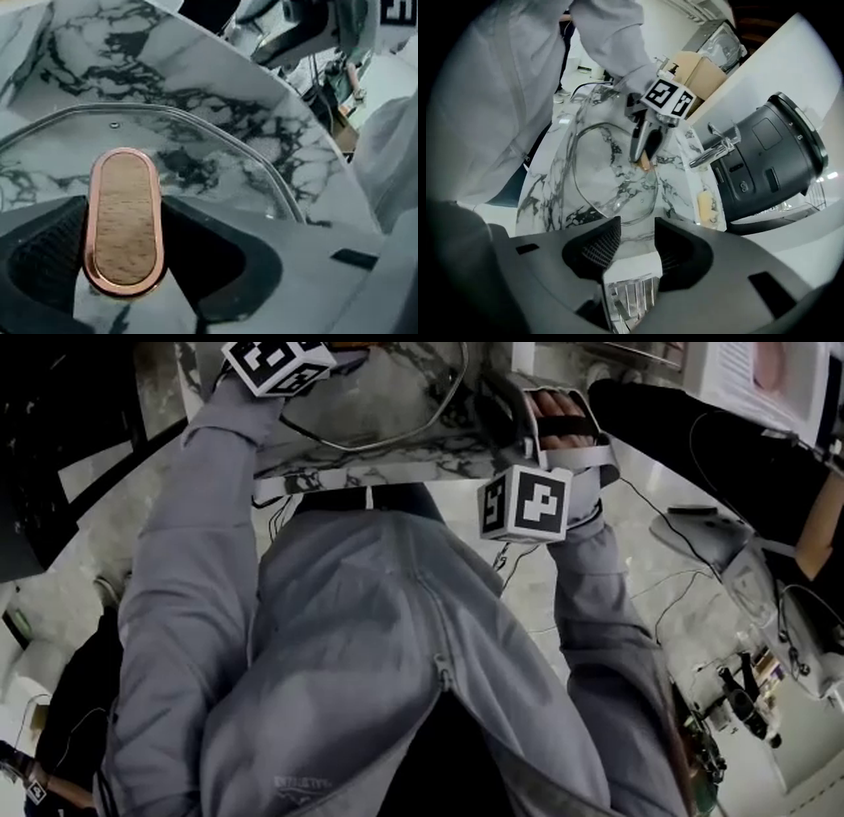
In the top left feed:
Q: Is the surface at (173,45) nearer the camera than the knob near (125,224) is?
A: No.
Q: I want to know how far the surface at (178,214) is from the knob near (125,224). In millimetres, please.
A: Approximately 26 mm.
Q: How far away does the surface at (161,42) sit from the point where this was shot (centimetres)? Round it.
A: Approximately 20 cm.
